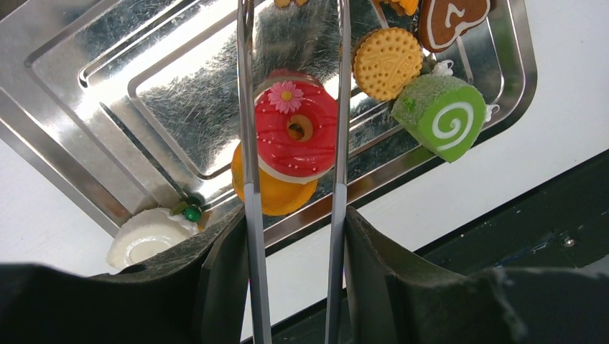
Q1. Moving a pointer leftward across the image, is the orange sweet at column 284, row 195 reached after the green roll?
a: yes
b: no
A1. a

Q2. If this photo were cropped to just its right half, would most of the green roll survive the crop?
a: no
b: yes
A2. b

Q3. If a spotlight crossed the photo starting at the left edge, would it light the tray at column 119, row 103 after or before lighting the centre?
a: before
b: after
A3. a

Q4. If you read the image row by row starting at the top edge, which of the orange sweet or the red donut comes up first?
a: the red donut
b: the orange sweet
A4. a

